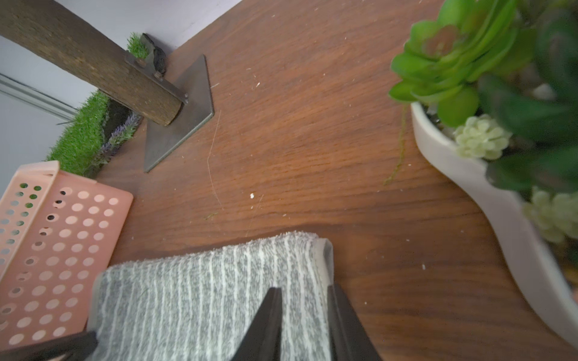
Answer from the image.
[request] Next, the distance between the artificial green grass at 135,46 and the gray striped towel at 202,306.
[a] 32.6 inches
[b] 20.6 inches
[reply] b
